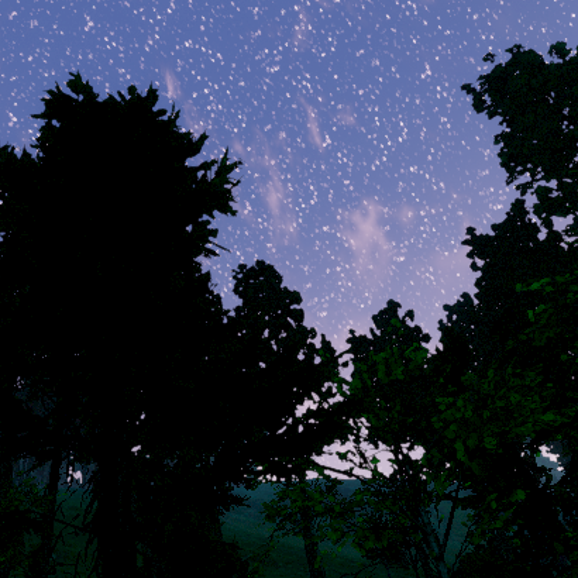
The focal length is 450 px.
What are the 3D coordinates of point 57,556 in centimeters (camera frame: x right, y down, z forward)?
(-2522, 2896, 4575)

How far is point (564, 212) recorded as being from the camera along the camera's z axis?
4642cm

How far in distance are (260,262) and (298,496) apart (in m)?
38.7

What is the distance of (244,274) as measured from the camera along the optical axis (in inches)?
1847

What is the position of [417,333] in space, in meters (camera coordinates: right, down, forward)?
(15.05, 5.39, 56.21)

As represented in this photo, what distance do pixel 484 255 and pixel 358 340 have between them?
19.7m

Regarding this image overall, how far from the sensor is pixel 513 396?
7213 millimetres

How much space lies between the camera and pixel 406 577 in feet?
180

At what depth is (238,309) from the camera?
43302 mm

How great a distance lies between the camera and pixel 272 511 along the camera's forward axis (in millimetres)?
9273

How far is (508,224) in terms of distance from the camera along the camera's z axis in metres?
55.8

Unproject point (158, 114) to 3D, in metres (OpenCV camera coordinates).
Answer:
(-1.26, -1.66, 4.22)

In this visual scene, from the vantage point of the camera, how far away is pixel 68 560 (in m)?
45.3

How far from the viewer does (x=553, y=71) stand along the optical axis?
167 ft
